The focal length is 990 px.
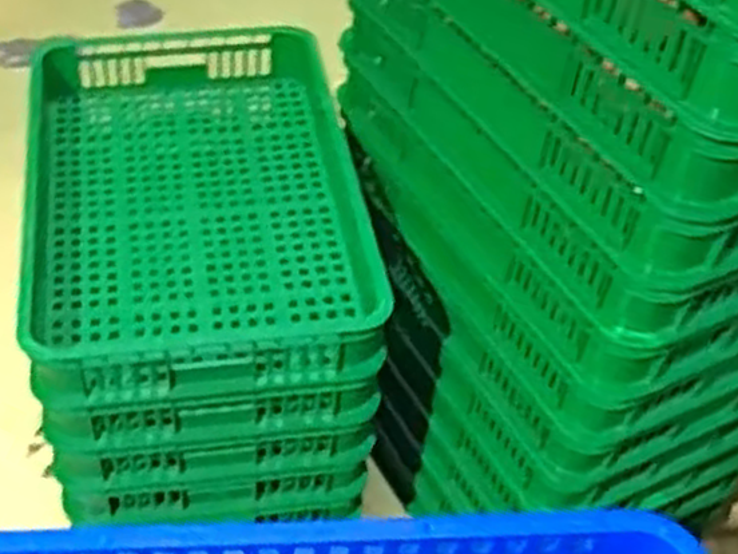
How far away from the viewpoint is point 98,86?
1.45 m

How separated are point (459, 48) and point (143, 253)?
0.47 metres

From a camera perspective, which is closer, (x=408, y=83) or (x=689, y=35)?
(x=689, y=35)

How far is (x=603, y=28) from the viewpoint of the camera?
89.0 cm

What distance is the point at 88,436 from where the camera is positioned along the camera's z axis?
1134mm

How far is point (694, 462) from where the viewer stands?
4.458 feet

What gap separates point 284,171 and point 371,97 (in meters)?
0.16

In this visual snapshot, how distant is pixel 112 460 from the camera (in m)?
1.19

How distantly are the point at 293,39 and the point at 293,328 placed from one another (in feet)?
1.65

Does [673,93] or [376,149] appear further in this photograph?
[376,149]

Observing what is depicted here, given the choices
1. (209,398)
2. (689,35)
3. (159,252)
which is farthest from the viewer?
(159,252)

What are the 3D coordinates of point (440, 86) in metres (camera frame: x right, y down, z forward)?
(0.079, -0.216, 1.148)

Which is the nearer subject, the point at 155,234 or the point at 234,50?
the point at 155,234

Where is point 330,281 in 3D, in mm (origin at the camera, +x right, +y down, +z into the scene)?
(-49, 6, 1252)

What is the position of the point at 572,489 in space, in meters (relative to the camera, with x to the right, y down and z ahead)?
(0.239, 0.252, 1.201)

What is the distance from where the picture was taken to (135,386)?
1.09 metres

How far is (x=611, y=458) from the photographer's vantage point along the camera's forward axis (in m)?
1.19

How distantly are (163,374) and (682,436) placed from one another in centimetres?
63.9

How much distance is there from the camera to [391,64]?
1.22 m

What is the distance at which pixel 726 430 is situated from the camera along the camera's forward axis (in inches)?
52.46

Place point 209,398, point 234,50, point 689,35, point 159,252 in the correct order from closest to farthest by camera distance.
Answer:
point 689,35, point 209,398, point 159,252, point 234,50

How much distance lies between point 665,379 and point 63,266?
720 mm

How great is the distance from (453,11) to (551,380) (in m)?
0.42
